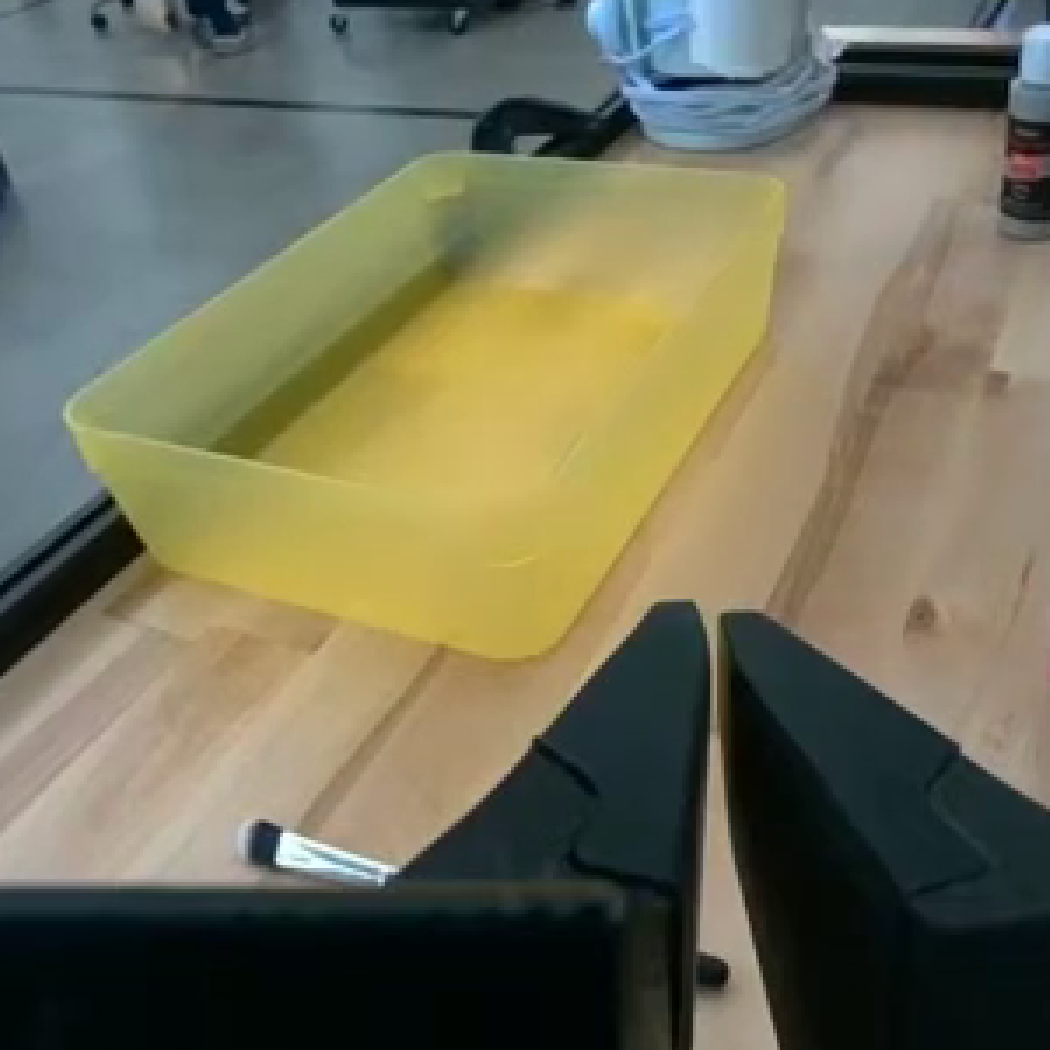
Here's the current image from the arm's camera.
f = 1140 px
How much distance separates the camera from the yellow tray? (in metres) Roughly is fine. Reply in plain English.
The depth of the yellow tray is 0.47m.
Could you tell me the width of the yellow tray? (in metres) Roughly is fine. Reply in plain English.
Side to side, the width of the yellow tray is about 0.26m.
